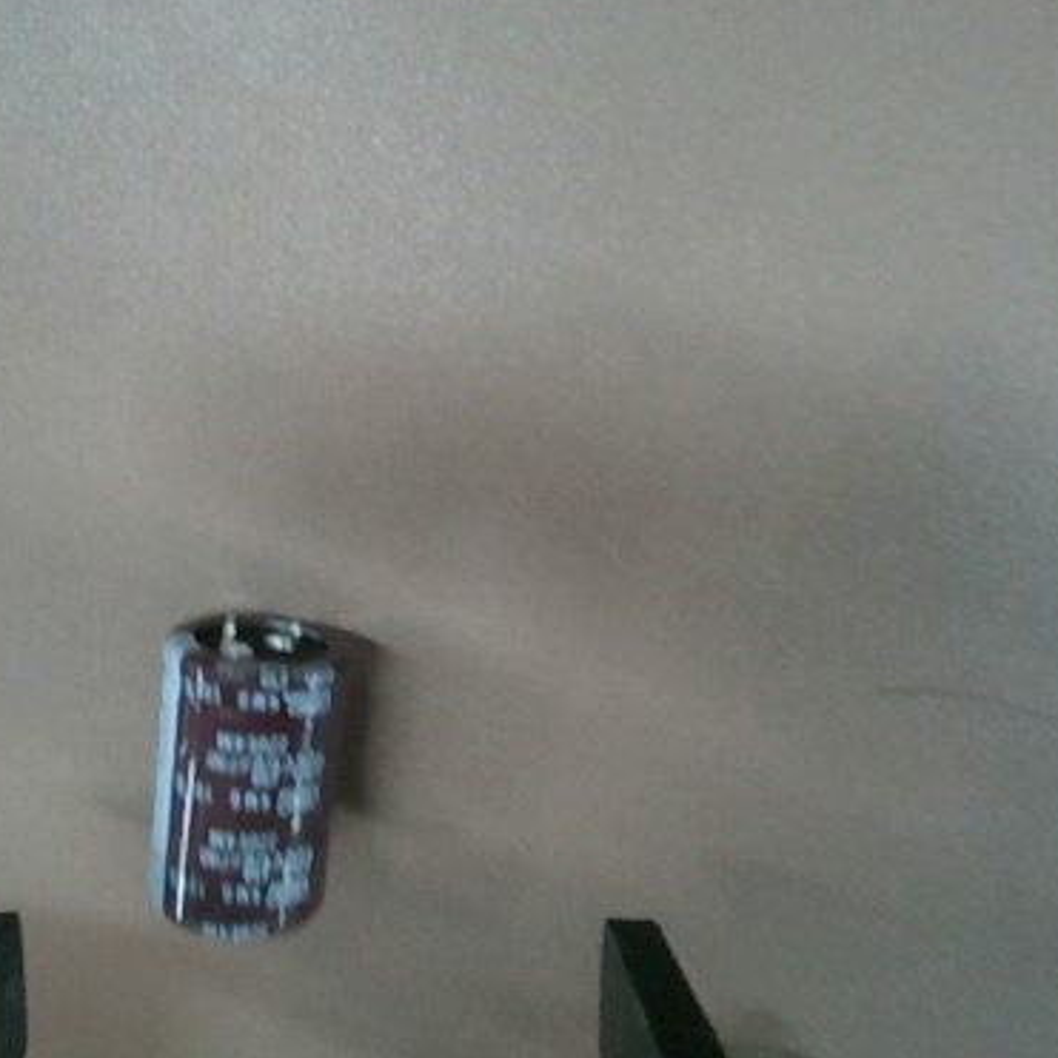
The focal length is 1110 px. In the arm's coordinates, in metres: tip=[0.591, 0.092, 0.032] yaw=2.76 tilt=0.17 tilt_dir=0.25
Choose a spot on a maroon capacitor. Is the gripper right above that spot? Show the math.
Maroon capacitor: pixel (249, 779)
Where the gripper would land: (352, 872)
Gap right in the picture ≈ -0.011 m
Gap up in the picture ≈ 0.028 m
Picture right, in the arm's axes = (cos(yaw), sin(yaw)) = (cos(2.76), sin(2.76)) = (-0.928, 0.372)
Picture up, in the arm's axes = (-sin(yaw), cos(yaw)) = (-0.372, -0.928)
Move = gap right * picture right + gap up * picture up = -0.011 * (-0.928, 0.372) + 0.028 * (-0.372, -0.928) = (0.000, -0.030) m
Target = tip + move = (0.591, 0.092) + (0.000, -0.030) = (0.591, 0.062) m
Distance to move = sqrt(0.000^2 + (-0.030)^2) = 0.030 m
Lined up (within 0.02 m)? 0.030 >= 0.02, so no
